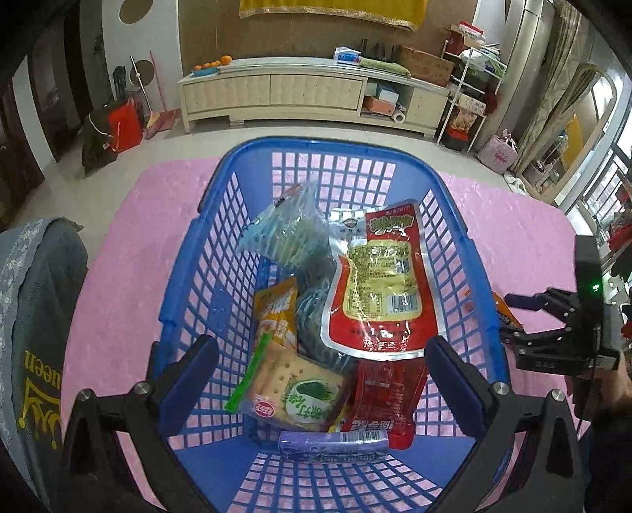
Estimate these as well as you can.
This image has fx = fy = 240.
Question: distance camera the spot at [489, 177]
Answer: 126.0 cm

Question: Judging by depth only, is the spot at [162, 359] nearer to the viewer than the spot at [362, 395]?
Answer: yes

Question: Please report the distance between the lens and the spot at [330, 164].
Answer: 20.0 cm

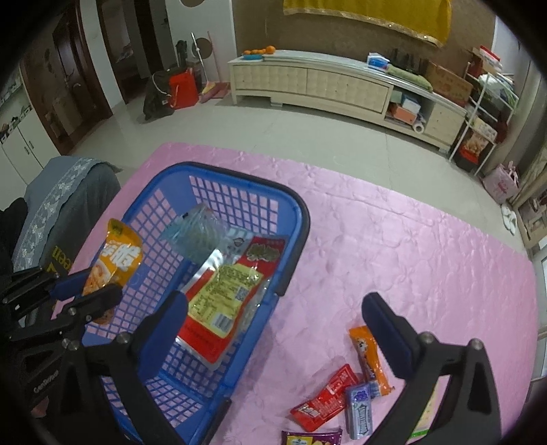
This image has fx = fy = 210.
Question: distance camera the spot at [350, 289]
Answer: 24.3 cm

Question: Judging by depth only, is the spot at [113, 153] nearer to the viewer than the spot at [344, 186]?
Answer: no

Question: Please report the distance between the lens and the spot at [320, 115].
Answer: 121.4 cm

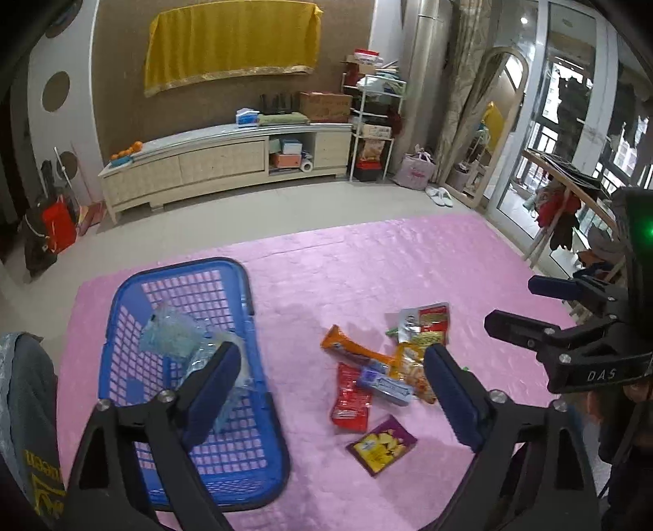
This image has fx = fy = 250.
Question: distance camera the spot at [391, 314]
Answer: 38.9 cm

Question: Judging by depth only, is the spot at [387, 135] nearer to the viewer than the spot at [176, 162]?
Answer: no

Question: Please report the distance between the lens and the spot at [269, 245].
Answer: 47.9 cm

